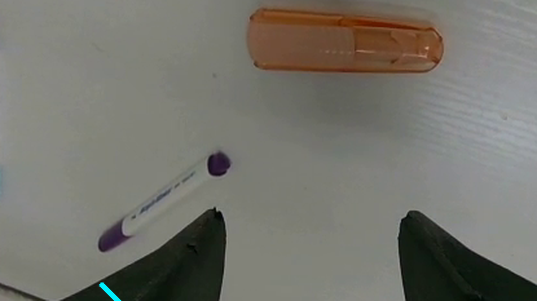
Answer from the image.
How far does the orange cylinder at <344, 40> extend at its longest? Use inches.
~3.3 in

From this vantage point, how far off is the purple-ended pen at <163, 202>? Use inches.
~11.7 in

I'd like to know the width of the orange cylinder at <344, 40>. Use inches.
~1.0 in

